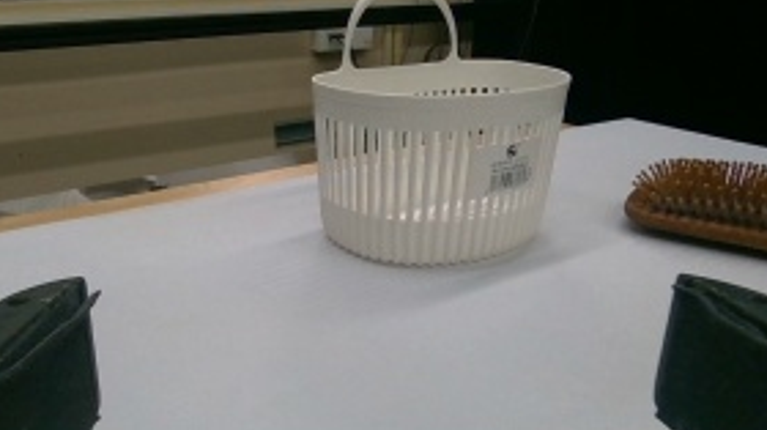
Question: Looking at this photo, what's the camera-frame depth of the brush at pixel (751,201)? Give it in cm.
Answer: 35.9

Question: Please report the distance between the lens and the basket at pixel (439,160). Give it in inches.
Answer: 12.5

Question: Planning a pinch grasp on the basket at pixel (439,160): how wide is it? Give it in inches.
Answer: 5.6

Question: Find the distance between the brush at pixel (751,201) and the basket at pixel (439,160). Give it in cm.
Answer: 20.4

